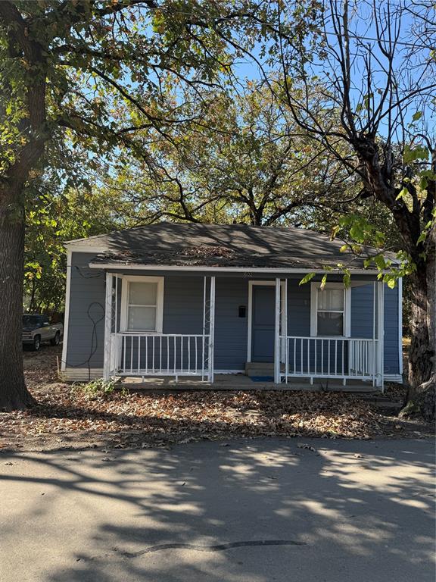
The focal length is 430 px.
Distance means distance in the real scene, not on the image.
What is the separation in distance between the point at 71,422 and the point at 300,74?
781cm

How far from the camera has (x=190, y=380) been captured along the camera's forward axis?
1014cm

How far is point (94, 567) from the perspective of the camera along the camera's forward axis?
294 centimetres

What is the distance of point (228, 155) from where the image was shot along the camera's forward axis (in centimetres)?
1173

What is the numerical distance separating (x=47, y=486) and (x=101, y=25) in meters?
7.61

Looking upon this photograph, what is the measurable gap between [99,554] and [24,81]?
7056 mm

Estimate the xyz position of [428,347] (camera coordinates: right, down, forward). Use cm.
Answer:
(358, 96, 731)

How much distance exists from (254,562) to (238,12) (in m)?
9.40

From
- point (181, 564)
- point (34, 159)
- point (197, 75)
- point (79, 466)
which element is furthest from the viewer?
point (197, 75)

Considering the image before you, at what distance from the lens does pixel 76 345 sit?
1059 cm

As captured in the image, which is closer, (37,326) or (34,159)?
(34,159)

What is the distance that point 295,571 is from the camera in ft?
9.74

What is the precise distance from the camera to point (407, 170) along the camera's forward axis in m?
7.61

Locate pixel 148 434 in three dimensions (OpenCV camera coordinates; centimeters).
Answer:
(-101, 209, 626)

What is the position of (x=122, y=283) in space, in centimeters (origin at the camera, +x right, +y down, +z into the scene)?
(-241, -18, 1078)

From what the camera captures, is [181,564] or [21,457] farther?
[21,457]

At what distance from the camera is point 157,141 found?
37.5 ft

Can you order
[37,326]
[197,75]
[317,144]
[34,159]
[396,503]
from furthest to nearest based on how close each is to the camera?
1. [37,326]
2. [317,144]
3. [197,75]
4. [34,159]
5. [396,503]

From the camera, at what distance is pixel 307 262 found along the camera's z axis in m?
9.69

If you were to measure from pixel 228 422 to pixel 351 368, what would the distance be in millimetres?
4760

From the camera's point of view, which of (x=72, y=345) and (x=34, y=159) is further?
(x=72, y=345)

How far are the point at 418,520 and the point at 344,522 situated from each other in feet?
2.20

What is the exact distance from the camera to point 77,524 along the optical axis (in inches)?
140
